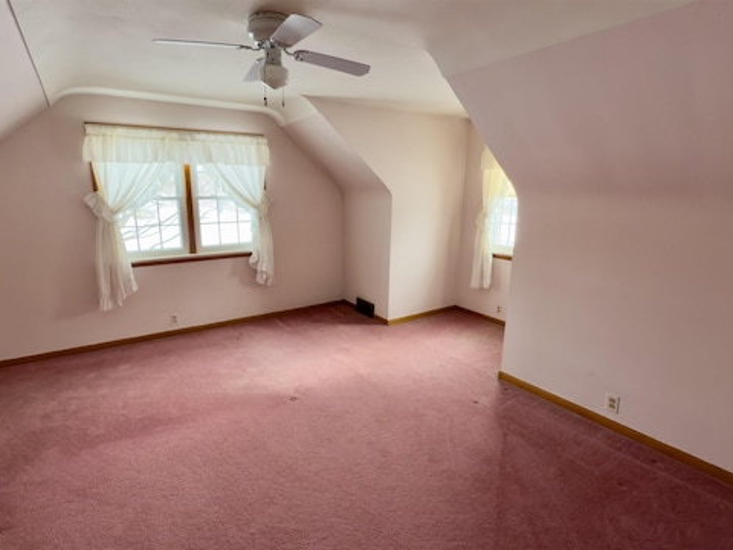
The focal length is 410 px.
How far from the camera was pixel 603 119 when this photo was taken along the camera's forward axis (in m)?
2.20

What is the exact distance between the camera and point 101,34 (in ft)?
6.70

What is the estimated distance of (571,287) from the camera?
2896 millimetres

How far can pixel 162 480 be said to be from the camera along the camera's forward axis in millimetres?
2154

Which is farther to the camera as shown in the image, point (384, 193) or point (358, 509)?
point (384, 193)

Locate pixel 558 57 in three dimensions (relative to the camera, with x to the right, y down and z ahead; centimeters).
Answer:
(91, -104, 200)

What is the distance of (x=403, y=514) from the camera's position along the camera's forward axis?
2.01 metres

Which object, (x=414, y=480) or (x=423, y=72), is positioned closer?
(x=414, y=480)

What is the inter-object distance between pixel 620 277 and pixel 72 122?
4307 mm

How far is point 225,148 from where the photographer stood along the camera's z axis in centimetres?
405

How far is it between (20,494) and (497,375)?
10.6 ft

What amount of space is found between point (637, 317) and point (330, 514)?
2.13 m

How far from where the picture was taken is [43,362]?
11.3ft

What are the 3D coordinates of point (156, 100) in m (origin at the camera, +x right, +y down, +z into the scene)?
(-1.92, -1.60, 3.64)

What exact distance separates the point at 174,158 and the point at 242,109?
0.86 meters

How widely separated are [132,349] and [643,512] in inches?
158

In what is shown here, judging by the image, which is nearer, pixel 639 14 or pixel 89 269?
pixel 639 14

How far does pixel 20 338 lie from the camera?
3370 millimetres

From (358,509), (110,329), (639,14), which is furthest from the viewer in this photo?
(110,329)

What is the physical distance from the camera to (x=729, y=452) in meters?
2.31

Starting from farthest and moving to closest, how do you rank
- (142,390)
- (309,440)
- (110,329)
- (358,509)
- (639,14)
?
(110,329) → (142,390) → (309,440) → (358,509) → (639,14)

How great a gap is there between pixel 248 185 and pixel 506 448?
3.36 m

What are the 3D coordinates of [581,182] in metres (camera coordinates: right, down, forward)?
(1.35, -0.59, 2.67)
